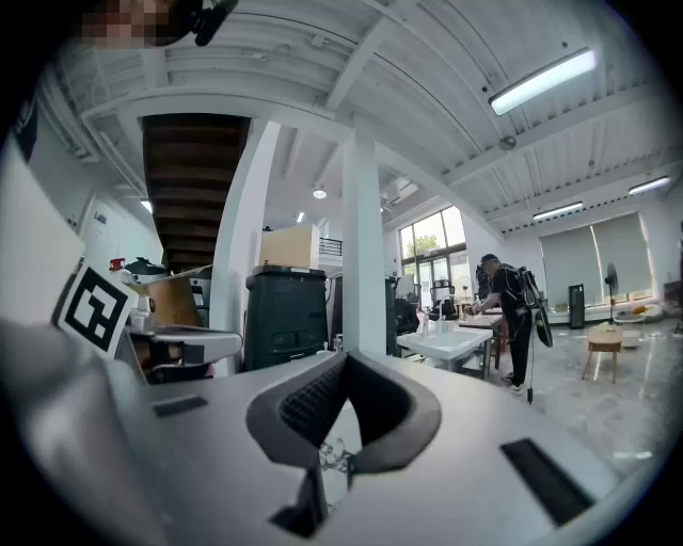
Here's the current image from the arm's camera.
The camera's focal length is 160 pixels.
Query: depth check: the spot at (354, 153) vs the spot at (412, 279), which is farther
Result: The spot at (412, 279).
Query: From this vantage point, how far off is the spot at (334, 225)?
Result: About 620 cm.
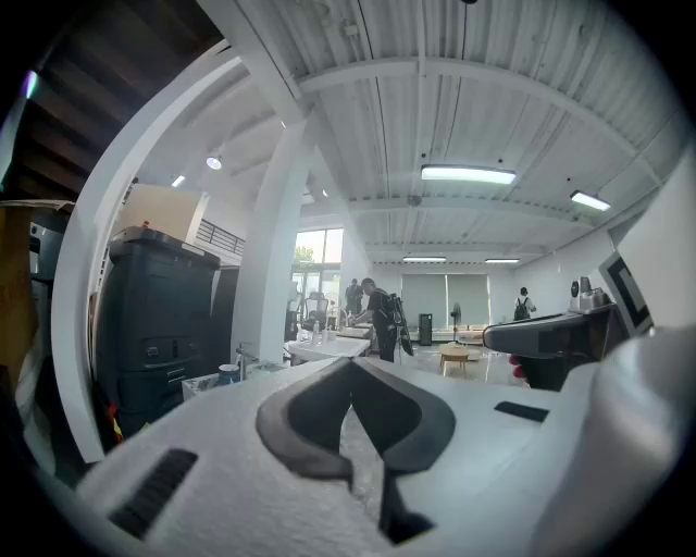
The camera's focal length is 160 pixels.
Query: depth check: the spot at (459, 272) vs the spot at (474, 351), which is farther
Result: The spot at (459, 272).
Query: From this vantage point, how far off is the spot at (303, 320)?
Result: About 318 cm.
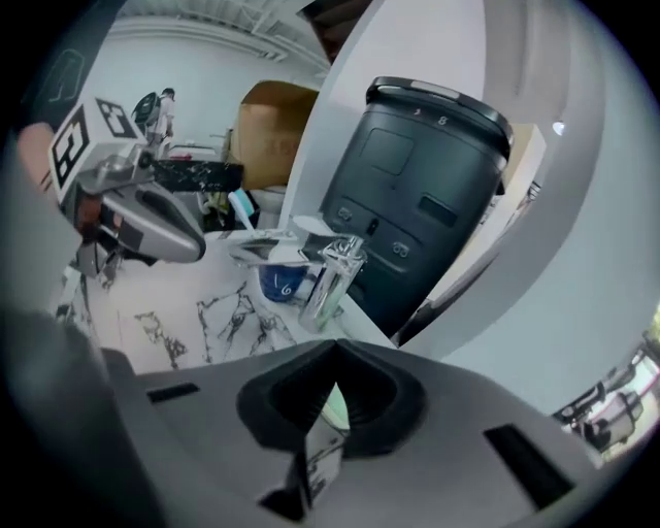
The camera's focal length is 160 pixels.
Query: depth check: the spot at (224, 187) vs the spot at (427, 171), which is farther
Result: The spot at (224, 187).
Query: From this vantage point, how far off is the spot at (278, 296)?
Result: About 24 cm.
